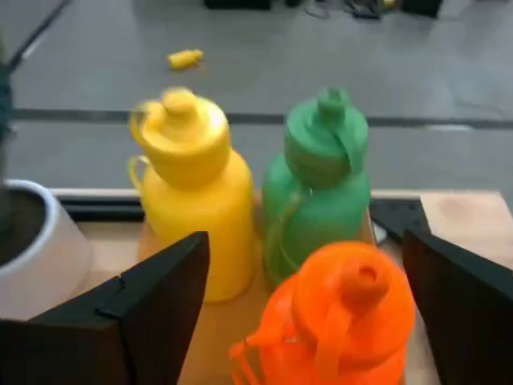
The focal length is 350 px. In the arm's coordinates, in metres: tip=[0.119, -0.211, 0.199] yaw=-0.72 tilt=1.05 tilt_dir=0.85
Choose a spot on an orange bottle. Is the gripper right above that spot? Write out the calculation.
Orange bottle: at (342, 310)
Going straight down, the gripper lands at: (310, 285)
Gap right in the image: about 0.011 m
Gap up in the image: about -0.011 m
Image right, in the arm's axes = (cos(yaw), sin(yaw)) = (cos(-0.72), sin(-0.72)) = (0.752, -0.659)
Image up, in the arm's axes = (-sin(yaw), cos(yaw)) = (0.659, 0.752)
Move = gap right * image right + gap up * image up = 0.011 * (0.752, -0.659) + (-0.011) * (0.659, 0.752) = (0.001, -0.016) m
Goal = tip + move = (0.119, -0.211) + (0.001, -0.016) = (0.120, -0.227) m
Length of the move = sqrt(0.001^2 + (-0.016)^2) = 0.016 m
Lined up (within 0.02 m)? 0.016 < 0.02, so yes
